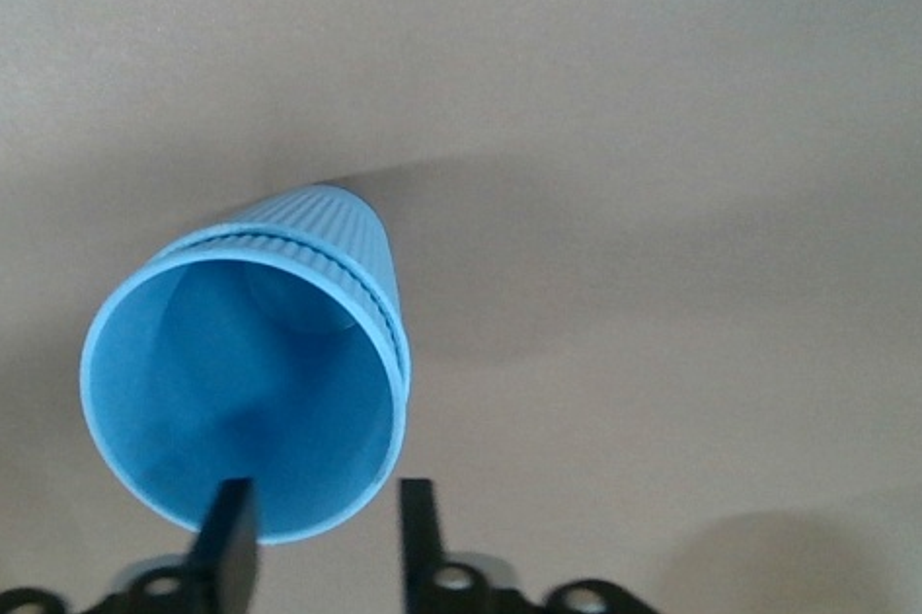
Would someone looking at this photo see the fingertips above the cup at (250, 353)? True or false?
False.

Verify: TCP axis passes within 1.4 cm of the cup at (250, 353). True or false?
False

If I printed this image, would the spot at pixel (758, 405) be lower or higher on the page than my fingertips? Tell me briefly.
The spot at pixel (758, 405) is higher in the image.

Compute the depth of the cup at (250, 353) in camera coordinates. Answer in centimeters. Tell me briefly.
The camera sees the cup at (250, 353) at a depth of 25.7 cm.

